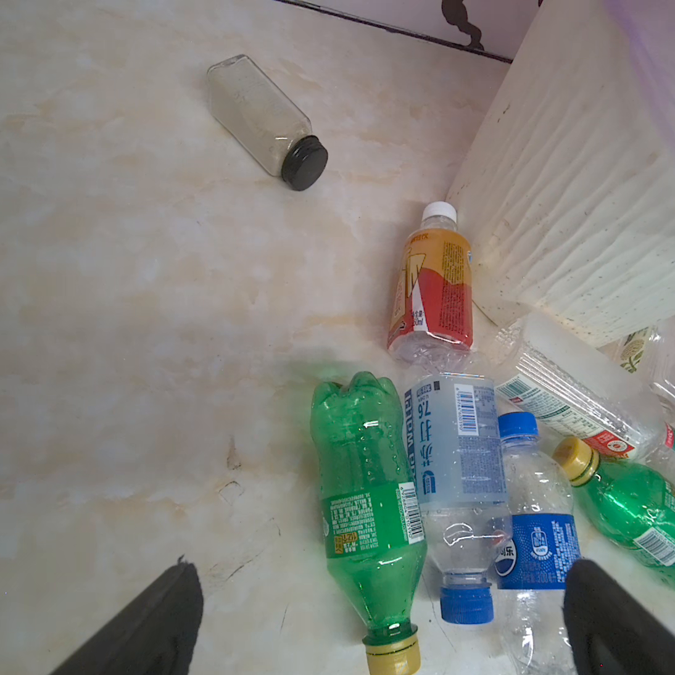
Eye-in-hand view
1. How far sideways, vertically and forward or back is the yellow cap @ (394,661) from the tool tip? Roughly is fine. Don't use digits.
right: zero inches; down: six inches; forward: three inches
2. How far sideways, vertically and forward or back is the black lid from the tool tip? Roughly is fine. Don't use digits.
left: two inches; up: three inches; forward: twelve inches
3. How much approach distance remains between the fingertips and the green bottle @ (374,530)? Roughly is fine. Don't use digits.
four inches
